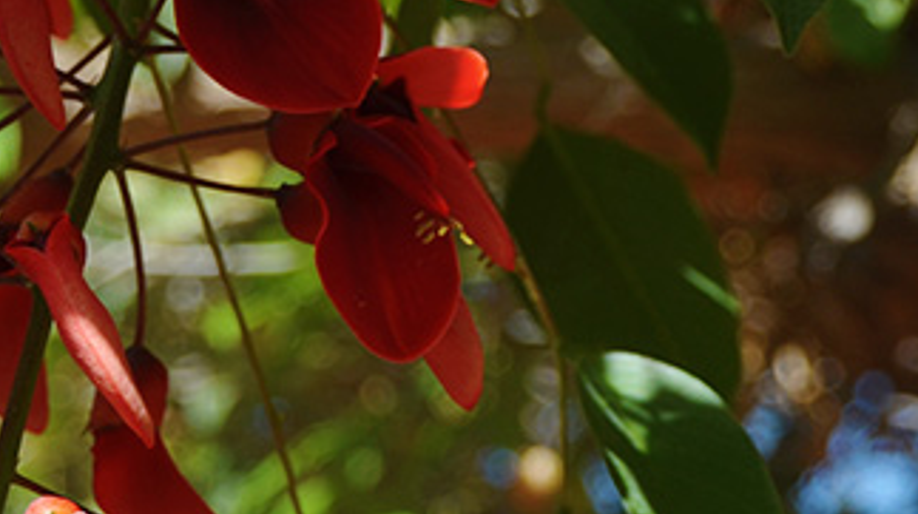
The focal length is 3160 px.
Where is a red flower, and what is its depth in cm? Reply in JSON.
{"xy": [390, 222], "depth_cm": 53.7}
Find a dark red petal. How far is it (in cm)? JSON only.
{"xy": [274, 7], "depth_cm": 51.5}
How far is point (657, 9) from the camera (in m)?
0.71
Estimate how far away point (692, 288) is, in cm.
69.0
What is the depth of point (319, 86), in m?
0.53
